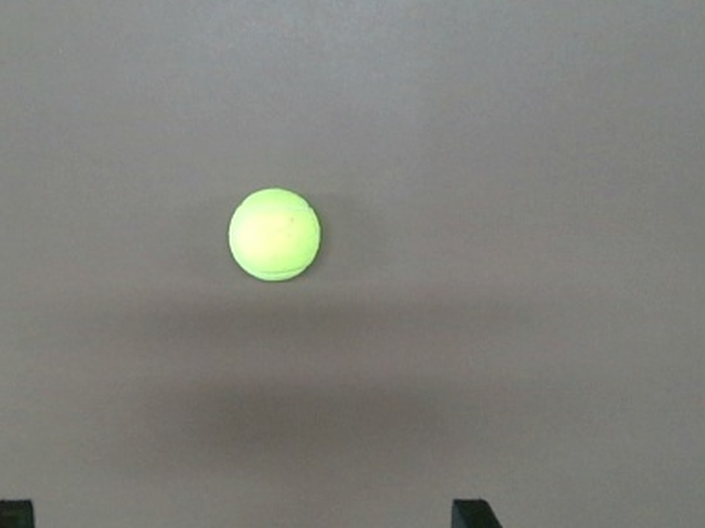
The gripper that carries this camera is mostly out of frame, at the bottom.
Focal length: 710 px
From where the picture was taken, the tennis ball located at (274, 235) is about 0.482 m away.
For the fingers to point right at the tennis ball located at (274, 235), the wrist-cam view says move up.
